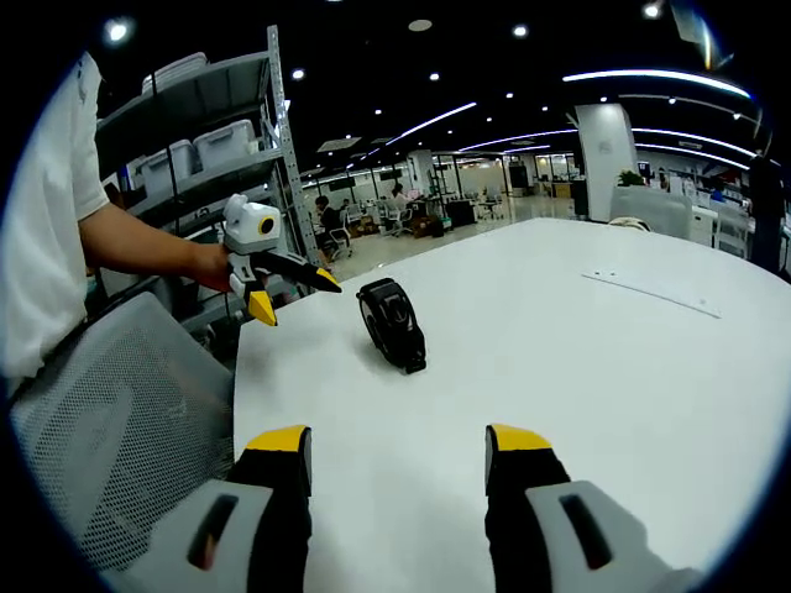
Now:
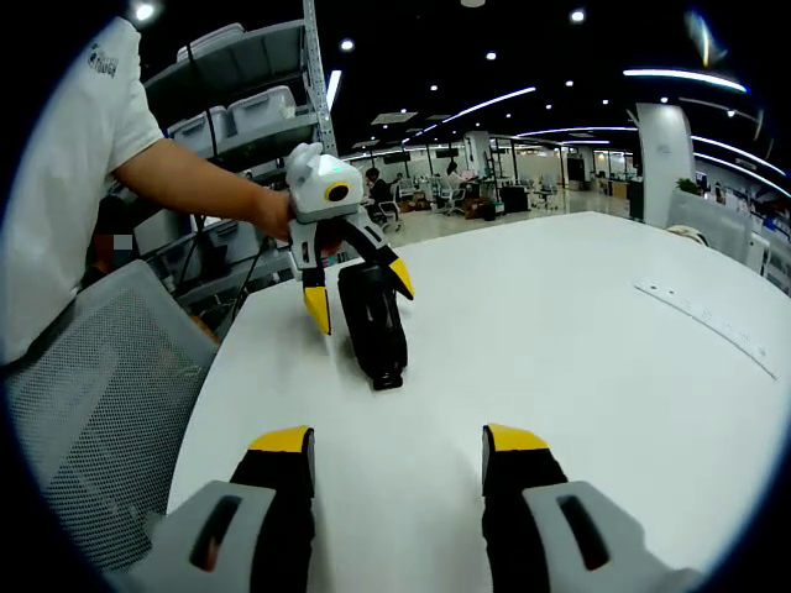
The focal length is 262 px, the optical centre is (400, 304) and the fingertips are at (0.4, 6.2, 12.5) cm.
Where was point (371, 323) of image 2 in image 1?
[400, 324]
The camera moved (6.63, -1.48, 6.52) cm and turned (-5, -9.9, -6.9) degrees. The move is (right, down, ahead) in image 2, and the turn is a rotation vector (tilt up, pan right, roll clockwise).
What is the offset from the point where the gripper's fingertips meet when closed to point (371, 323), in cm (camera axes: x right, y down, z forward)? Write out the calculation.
In image 1: (400, 324)
Lens distortion: small
Without the rotation = (400, 324) rotated by (5, 9.9, 6.9) degrees = (445, 304)
Disparity in x = 445 - 371 = 74 px
Pixels from centre = 445 - 400 = 45 px
Depth = (focal length * move right - pixels from centre * move ahead) / disparity = (262 * 6.63 - 45 * 6.52) / 74 = (1737.06 - 293.4) / 74 = 1443.66 / 74 = 19.5 cm
Right of the camera = (x - centre x) * depth / focal length = (371 - 400) * 19.5 / 262 = -2.2 cm
Down from the camera = (y - centre y) * depth / focal length = (323 - 304) * 19.5 / 262 = 1.4 cm
From the fingertips = (right, down, depth) - fingertips = (-2.2, 1.4, 19.5) - (0.4, 6.2, 12.5) = (-2.6, -4.8, 7.0) cm
Between the fingers? no
